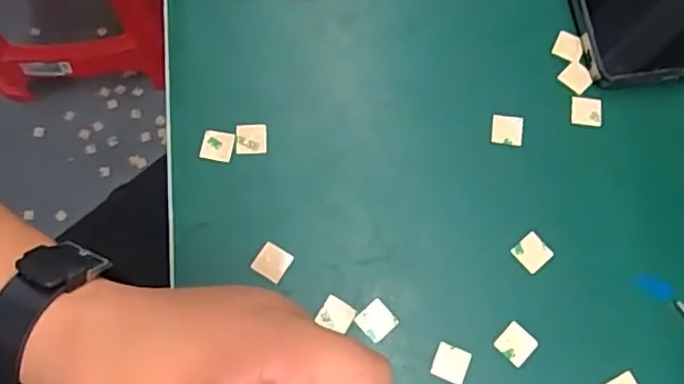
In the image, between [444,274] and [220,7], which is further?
[220,7]

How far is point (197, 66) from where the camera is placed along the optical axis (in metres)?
0.328

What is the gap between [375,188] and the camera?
314 millimetres

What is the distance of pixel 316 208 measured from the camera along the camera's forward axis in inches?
12.27

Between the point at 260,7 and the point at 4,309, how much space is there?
0.199 metres

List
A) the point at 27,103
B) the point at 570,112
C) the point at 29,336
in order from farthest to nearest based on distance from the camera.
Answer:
1. the point at 27,103
2. the point at 570,112
3. the point at 29,336

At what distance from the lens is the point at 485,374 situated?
28.9cm

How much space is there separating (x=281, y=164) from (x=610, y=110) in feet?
0.577

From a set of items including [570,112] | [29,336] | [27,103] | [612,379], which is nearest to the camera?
[29,336]

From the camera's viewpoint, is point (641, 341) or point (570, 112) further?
point (570, 112)

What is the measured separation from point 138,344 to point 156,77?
0.934 metres

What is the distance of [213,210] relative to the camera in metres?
0.309

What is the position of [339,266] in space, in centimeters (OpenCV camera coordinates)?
(-0.1, 3.6, 30.3)

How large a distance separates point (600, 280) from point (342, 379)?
0.154m

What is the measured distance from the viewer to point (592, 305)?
11.80 inches

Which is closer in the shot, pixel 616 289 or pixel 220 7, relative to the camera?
pixel 616 289

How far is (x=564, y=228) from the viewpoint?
0.310m

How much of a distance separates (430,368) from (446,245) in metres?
0.058

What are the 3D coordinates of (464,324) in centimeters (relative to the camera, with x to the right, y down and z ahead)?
(5.8, 6.3, 29.6)

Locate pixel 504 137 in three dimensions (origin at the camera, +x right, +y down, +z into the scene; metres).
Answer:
(0.084, -0.028, 0.324)

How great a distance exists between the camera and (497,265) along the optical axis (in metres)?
0.305

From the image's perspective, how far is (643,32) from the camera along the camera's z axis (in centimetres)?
43.6

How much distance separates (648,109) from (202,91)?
23.4 centimetres
